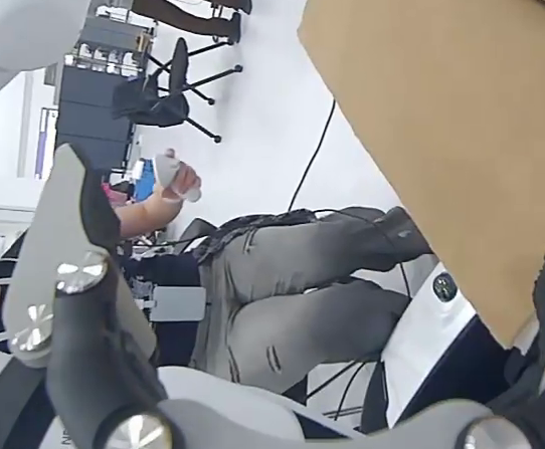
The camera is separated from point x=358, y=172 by 1.654 m.
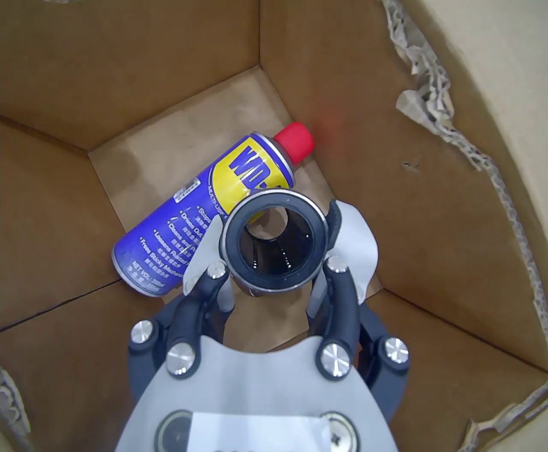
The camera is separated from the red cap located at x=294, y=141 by 0.181 m.
